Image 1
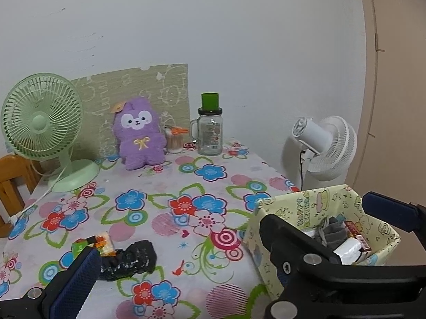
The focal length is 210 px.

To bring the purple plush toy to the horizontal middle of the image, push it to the right.
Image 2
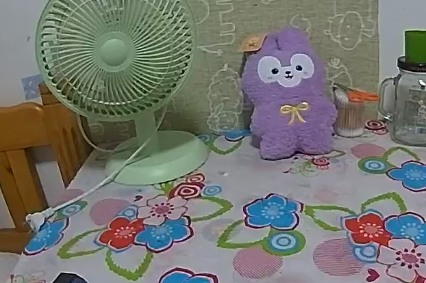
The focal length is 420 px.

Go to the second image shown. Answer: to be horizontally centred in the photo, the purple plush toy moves left.
